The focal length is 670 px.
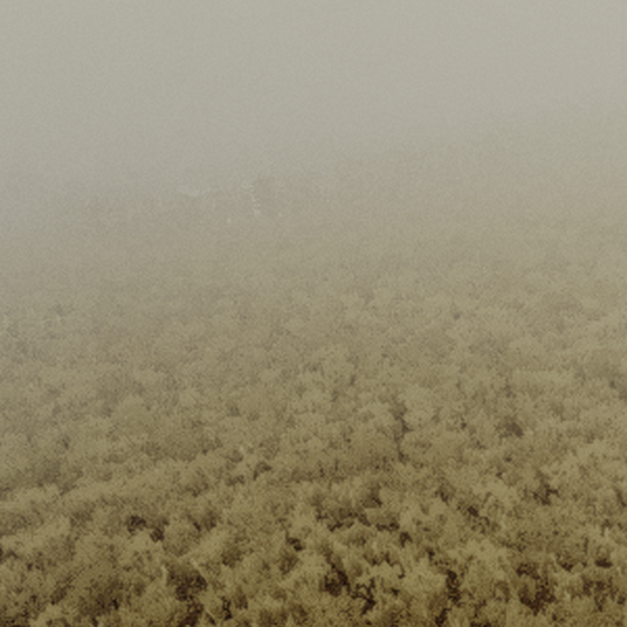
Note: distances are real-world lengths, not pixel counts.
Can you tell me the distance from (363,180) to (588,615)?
89.1ft

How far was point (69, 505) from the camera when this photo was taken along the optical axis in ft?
32.0

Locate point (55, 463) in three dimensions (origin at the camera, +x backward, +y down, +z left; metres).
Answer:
(-11.07, 2.35, 3.83)

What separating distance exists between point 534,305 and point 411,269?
14.1 feet

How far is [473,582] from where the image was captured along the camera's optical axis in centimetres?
636

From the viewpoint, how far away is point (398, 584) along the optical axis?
6.37 m

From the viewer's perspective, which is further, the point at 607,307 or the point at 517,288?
the point at 517,288

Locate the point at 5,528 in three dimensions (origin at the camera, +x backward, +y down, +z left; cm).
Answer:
(-979, 294, 404)

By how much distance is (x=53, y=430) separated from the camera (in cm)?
1245

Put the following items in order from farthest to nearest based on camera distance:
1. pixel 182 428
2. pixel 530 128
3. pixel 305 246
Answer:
pixel 530 128 > pixel 305 246 > pixel 182 428

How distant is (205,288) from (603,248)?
10929 mm

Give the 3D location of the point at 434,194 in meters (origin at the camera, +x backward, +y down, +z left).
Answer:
(-26.21, -4.63, -4.88)

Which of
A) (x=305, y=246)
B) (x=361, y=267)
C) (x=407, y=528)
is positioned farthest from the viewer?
(x=305, y=246)

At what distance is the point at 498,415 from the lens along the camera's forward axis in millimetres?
9524

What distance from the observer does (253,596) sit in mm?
7137

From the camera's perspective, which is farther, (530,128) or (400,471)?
(530,128)

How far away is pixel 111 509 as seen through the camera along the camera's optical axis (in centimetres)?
894

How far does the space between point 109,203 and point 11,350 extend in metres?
21.8

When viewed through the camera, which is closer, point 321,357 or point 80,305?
point 321,357

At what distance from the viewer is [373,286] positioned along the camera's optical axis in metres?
16.3

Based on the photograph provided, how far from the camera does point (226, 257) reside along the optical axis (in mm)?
23754

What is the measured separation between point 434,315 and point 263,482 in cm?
600
